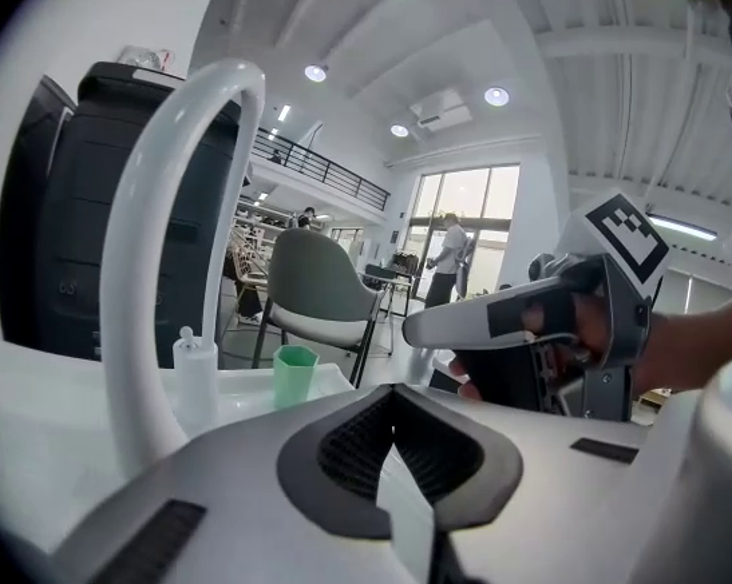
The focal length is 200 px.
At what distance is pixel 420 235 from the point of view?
5.726 metres

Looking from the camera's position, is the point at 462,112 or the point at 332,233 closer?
the point at 462,112

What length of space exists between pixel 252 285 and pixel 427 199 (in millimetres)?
5835

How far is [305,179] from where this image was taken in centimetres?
489.0

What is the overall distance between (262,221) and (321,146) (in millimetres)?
2639

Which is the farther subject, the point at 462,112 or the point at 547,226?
the point at 462,112

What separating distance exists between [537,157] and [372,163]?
4.689m

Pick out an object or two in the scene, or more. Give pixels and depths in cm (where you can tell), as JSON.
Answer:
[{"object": "cup", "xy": [292, 377], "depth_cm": 26.8}, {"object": "faucet", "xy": [138, 277]}]

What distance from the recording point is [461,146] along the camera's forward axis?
4101 millimetres

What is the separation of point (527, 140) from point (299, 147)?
567.5 cm

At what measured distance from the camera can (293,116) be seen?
427.6cm

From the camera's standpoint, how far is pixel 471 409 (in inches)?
2.84

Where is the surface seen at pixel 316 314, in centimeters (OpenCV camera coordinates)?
(-16.1, 7.4, 65.4)

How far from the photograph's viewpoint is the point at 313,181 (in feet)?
16.425

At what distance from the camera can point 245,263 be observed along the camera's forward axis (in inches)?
51.81

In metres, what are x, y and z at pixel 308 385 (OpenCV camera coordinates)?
(-0.087, 0.139, 0.286)

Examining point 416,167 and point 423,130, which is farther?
point 416,167

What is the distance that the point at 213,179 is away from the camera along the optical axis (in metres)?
0.394
